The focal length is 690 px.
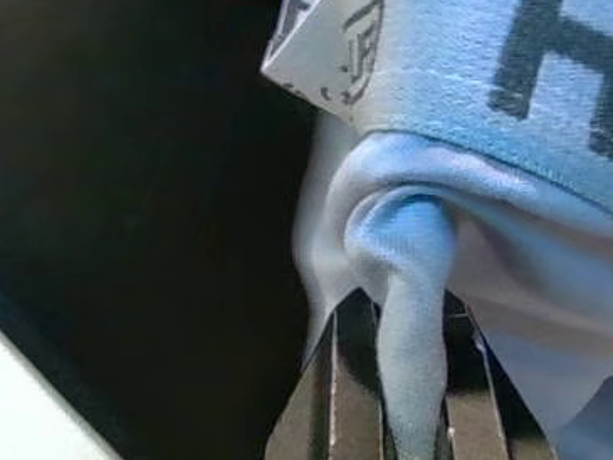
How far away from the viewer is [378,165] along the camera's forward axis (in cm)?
7.7

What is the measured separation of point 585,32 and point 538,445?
0.047 meters

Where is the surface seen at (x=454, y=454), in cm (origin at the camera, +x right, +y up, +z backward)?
(1.5, -2.3, -6.9)

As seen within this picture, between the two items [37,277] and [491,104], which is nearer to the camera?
[491,104]

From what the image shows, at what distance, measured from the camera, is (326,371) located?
8.1 centimetres

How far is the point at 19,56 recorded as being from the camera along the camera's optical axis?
0.923m

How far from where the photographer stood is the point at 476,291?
9.2cm

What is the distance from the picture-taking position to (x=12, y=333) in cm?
79.3

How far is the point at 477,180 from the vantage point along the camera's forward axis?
0.249 ft

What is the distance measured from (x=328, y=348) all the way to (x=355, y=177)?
22 millimetres

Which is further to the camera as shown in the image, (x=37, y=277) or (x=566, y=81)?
(x=37, y=277)

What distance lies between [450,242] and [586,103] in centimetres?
2.2

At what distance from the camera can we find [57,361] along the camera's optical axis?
0.812 m

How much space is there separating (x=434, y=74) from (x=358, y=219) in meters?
0.019

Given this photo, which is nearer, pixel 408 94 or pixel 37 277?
pixel 408 94

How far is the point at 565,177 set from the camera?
7.6 centimetres

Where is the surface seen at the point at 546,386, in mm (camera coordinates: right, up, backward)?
(39, -26, -110)

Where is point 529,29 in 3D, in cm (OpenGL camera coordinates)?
(2.5, 2.3, -7.6)

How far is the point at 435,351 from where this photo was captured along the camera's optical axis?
0.243 feet
